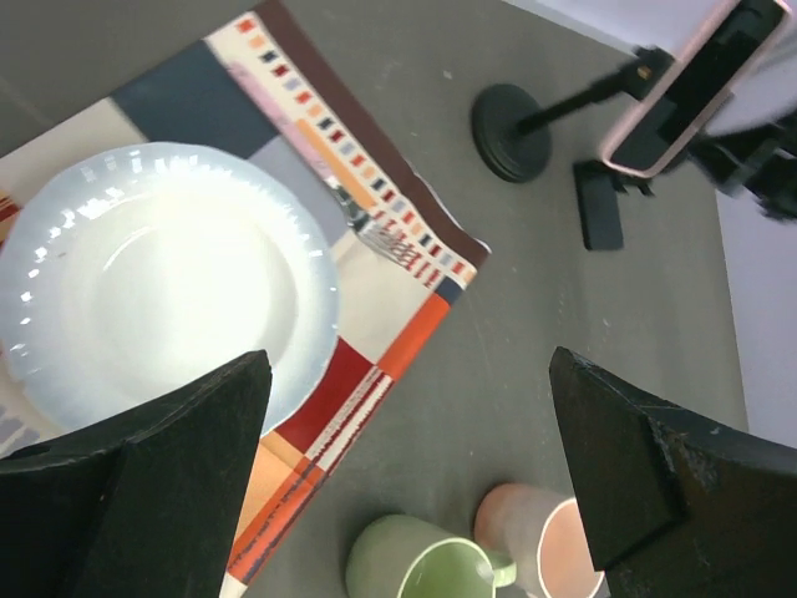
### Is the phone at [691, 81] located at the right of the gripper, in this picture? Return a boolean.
True

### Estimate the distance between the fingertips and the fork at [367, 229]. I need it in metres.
0.302

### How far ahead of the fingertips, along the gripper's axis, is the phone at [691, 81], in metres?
0.290

